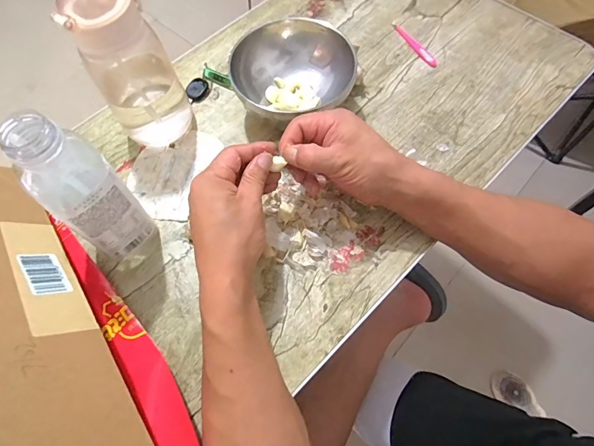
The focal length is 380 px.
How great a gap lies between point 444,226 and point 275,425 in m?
0.240

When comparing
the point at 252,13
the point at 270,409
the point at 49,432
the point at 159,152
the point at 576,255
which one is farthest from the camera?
the point at 252,13

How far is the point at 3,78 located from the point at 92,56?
151.5 centimetres

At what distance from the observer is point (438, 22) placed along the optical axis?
1.858 ft

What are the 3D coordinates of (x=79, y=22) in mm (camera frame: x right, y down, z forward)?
(-191, -175, 329)

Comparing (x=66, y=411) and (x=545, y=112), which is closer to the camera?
(x=66, y=411)

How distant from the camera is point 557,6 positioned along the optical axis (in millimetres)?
1295

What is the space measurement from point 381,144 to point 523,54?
1.071 feet

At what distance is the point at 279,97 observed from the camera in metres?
0.479

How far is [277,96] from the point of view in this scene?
1.576 feet

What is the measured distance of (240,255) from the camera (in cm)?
31.0

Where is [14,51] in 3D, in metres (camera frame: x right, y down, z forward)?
(-1.130, -0.683, 1.486)

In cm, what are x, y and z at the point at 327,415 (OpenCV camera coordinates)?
(3.6, 23.2, 45.1)

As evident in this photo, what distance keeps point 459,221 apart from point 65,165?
1.143 ft

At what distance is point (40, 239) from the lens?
34.1 centimetres

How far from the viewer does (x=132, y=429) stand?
24.2 centimetres

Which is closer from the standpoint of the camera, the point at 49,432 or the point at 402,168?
the point at 49,432

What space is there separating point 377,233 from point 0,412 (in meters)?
0.347

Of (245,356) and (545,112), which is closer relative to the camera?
(245,356)

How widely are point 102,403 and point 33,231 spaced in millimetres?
191

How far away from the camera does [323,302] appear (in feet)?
1.263

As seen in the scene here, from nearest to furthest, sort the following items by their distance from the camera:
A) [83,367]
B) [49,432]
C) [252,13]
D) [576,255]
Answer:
1. [49,432]
2. [83,367]
3. [576,255]
4. [252,13]

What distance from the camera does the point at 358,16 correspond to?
0.573 meters
